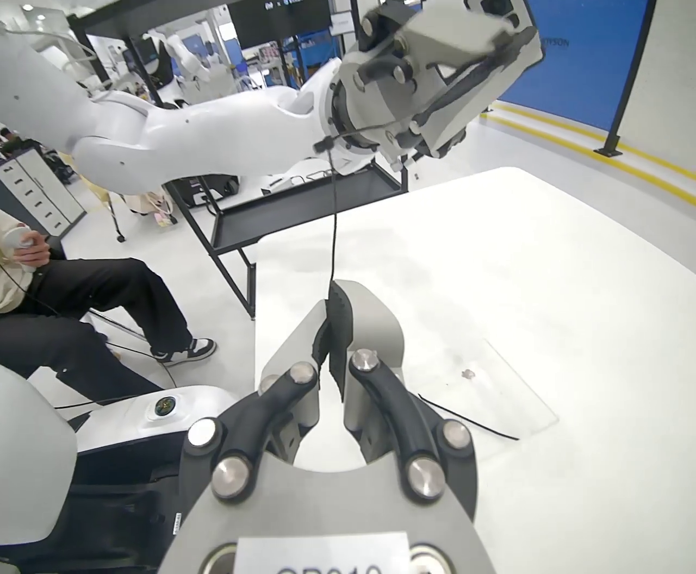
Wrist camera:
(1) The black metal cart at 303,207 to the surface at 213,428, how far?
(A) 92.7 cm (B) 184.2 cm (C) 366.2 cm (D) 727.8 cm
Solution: A
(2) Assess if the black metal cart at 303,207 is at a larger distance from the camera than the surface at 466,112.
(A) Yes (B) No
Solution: A
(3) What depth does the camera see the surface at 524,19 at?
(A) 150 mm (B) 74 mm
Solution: A
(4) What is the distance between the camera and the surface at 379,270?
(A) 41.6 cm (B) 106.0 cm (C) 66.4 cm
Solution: A
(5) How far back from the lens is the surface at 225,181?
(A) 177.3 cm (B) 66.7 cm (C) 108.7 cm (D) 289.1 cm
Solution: A
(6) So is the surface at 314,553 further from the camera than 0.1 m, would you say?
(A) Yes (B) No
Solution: B
